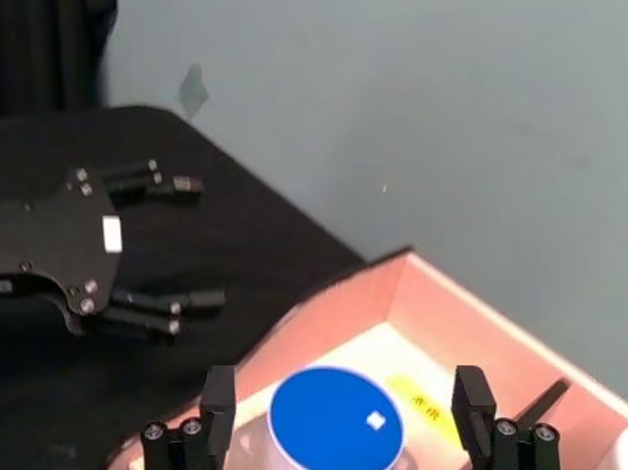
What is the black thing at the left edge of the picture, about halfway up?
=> It is another robot gripper with black fingers.
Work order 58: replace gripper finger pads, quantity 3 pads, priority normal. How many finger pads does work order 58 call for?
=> 3 pads
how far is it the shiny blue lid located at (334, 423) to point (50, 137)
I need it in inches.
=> about 22.4 inches
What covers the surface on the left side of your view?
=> The surface is covered in black, with a plain grey area beyond it.
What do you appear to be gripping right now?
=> Nothing; the jaws look open.
